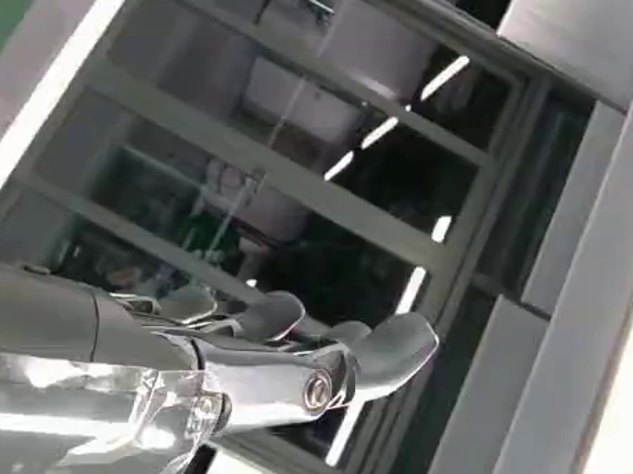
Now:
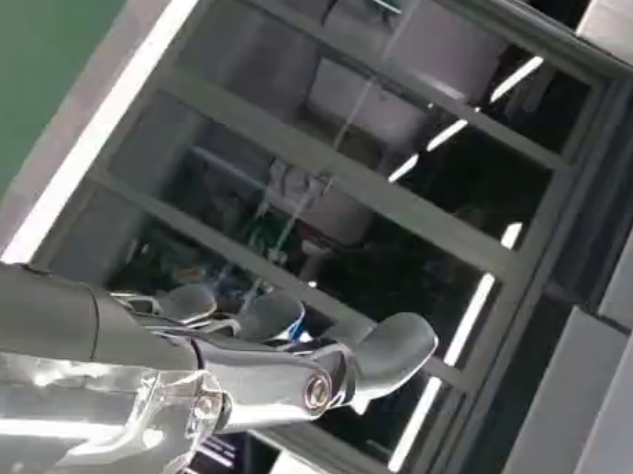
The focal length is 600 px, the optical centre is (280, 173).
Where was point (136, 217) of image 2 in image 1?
[66, 219]
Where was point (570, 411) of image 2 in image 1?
[496, 396]
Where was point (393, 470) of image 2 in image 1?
[330, 464]
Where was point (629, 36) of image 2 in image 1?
[546, 37]
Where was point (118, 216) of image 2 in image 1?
[47, 218]
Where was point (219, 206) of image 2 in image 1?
[153, 206]
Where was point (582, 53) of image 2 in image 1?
[504, 52]
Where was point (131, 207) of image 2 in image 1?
[61, 209]
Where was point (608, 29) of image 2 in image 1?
[527, 30]
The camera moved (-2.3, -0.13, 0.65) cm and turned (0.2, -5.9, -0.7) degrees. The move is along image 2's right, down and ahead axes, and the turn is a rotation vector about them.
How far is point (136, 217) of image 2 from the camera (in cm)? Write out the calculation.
Match in image 1: (66, 219)
Lens distortion: small
Without the rotation = (66, 219) rotated by (-0.2, 5.9, 0.7) degrees = (133, 218)
Shift in x = 133 − 136 = -3 px, too small to triangulate
Depth by eye ≈ 341.5 cm
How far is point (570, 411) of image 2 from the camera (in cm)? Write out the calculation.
Match in image 1: (496, 396)
Lens distortion: small
Without the rotation = (496, 396) rotated by (-0.2, 5.9, 0.7) degrees = (566, 411)
Shift in x = 566 − 570 = -4 px, too small to triangulate
Depth by eye ≈ 307.0 cm
